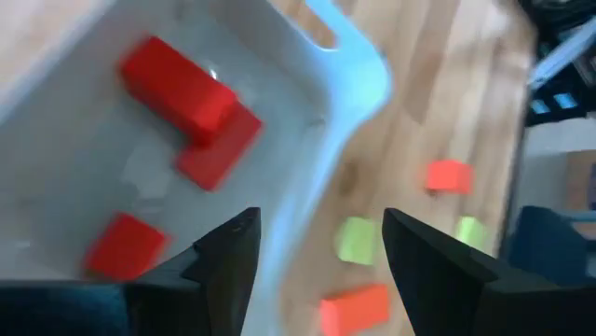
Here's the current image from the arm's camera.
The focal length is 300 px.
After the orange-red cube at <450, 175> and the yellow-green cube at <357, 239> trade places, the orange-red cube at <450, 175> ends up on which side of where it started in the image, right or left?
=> Left
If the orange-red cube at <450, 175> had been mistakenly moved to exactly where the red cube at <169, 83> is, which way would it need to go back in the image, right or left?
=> Right
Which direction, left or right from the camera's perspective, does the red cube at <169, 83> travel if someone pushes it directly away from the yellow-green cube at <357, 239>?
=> Left
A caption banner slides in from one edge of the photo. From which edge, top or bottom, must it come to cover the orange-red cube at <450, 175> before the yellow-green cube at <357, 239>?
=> Top
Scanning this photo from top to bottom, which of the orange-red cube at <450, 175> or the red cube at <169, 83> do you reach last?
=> The orange-red cube
